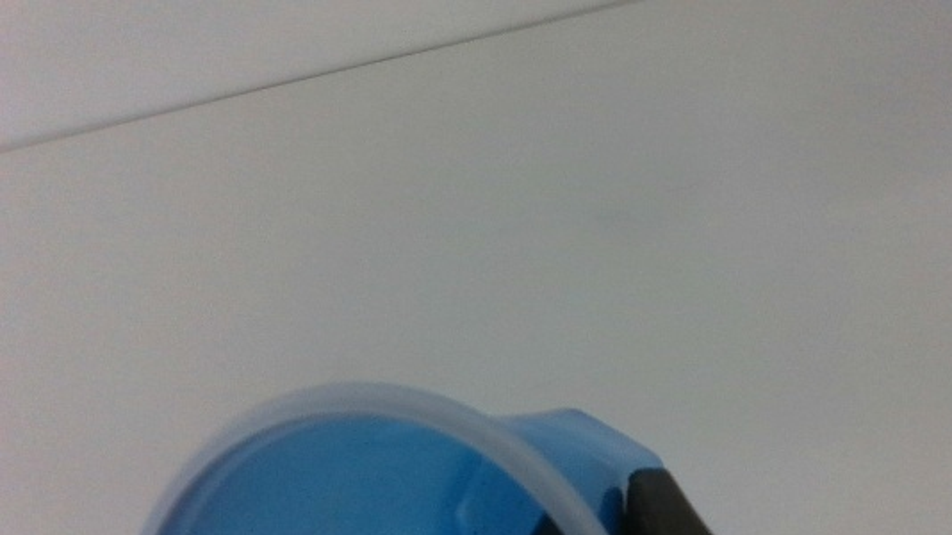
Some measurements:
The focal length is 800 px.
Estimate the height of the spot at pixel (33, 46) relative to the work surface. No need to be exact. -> Its height is 65 mm.
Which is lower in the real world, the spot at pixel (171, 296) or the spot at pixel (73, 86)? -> It's the spot at pixel (171, 296).
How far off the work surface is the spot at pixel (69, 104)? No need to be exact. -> It's 25 mm up.
